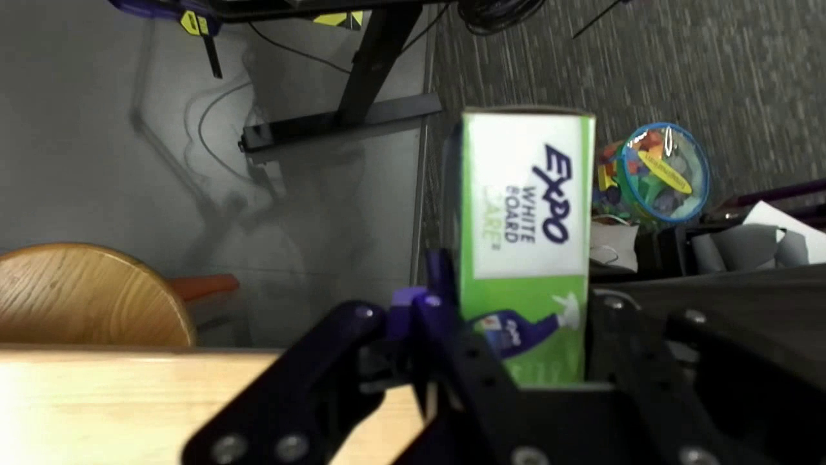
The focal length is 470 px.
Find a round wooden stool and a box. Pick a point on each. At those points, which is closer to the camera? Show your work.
Round wooden stool: pixel (84, 296), depth ≈ 64.4 cm
Box: pixel (517, 228), depth ≈ 12.9 cm
Depths: 12.9 < 64.4
Answer: box
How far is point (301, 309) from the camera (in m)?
1.370
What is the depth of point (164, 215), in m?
1.321
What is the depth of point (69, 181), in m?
1.277
